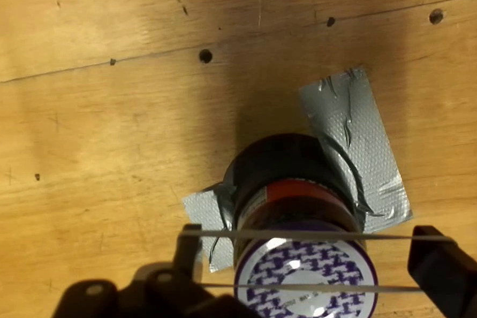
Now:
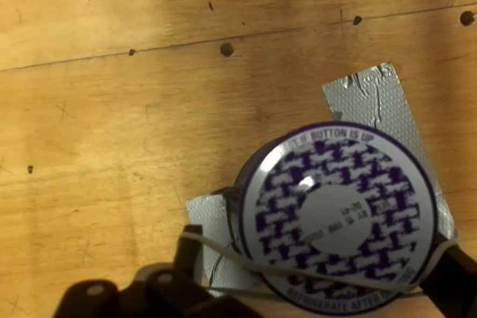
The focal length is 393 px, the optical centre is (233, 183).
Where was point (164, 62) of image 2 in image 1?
[146, 71]
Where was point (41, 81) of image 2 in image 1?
[29, 94]
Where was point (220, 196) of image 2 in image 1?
[211, 192]
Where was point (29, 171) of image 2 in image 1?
[37, 178]
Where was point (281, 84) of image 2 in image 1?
[260, 89]
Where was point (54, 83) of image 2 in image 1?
[43, 96]
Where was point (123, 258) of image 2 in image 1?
[135, 245]
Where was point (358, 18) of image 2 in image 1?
[331, 19]
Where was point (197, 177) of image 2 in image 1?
[190, 177]
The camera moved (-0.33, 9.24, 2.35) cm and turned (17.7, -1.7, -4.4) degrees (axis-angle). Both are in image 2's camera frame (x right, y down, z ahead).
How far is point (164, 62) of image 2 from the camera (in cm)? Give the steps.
Match in image 1: (146, 71)
Lens distortion: small
With the camera's turn undone = (146, 71) rotated by (-17.7, 1.7, 4.4) degrees = (165, 190)
Disparity in y = 190 - 62 = 128 px
Pixels from centre = 190 - 183 = 7 px
Depth = (focal length * move down - pixels from centre * move ahead) / disparity = (393 * 9.24 - 7 * 2.35) / 128 = (3631.32 - 16.45) / 128 = 3614.87 / 128 = 28.2 cm
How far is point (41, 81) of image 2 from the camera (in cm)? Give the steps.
Match in image 1: (29, 94)
Lens distortion: small
With the camera's turn undone = (29, 94) rotated by (-17.7, 1.7, 4.4) degrees = (51, 203)
Disparity in y = 203 - 81 = 122 px
Pixels from centre = 203 - 183 = 20 px
Depth = (focal length * move down - pixels from centre * move ahead) / disparity = (393 * 9.24 - 20 * 2.35) / 122 = (3631.32 - 47) / 122 = 3584.32 / 122 = 29.4 cm
